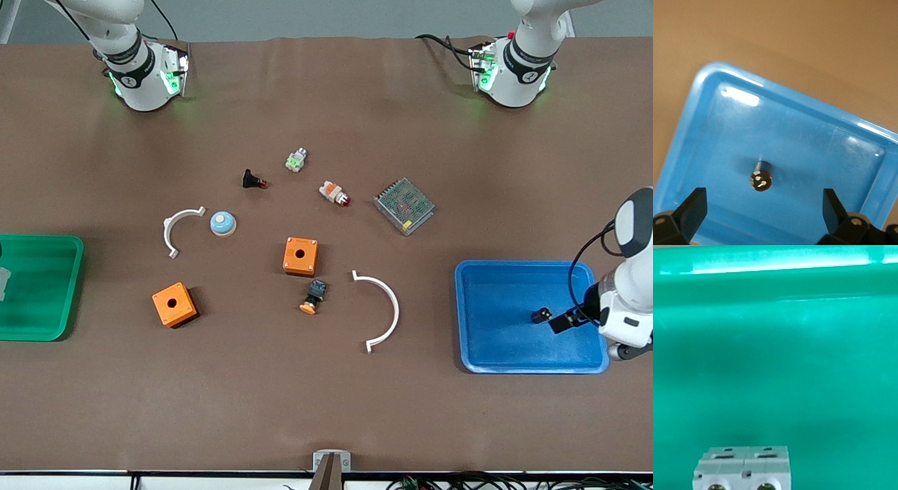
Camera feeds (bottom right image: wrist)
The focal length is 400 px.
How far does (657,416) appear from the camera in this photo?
0.220 m

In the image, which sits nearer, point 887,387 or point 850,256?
point 850,256

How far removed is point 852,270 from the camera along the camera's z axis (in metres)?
0.189

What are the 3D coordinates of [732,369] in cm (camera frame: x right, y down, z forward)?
(-2.3, 0.2, 21.8)

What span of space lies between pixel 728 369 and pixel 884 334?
0.086m

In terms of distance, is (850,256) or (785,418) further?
(785,418)

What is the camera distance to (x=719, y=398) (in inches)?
8.66

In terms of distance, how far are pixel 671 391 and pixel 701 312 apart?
0.045 metres

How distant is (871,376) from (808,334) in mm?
42

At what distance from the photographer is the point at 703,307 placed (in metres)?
0.214

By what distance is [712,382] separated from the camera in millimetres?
219

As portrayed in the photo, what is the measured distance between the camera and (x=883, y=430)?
225 millimetres

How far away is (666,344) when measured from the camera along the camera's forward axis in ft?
0.707

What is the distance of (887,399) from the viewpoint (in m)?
0.223

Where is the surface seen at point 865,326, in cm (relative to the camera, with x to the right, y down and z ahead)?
(4.7, -2.1, 21.8)

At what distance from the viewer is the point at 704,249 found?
182mm

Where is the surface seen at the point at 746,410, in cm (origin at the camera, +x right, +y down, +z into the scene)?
(-1.6, 2.4, 22.1)

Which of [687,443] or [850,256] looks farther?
[687,443]

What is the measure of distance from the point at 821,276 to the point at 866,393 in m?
0.069

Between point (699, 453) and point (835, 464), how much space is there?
3.04 inches
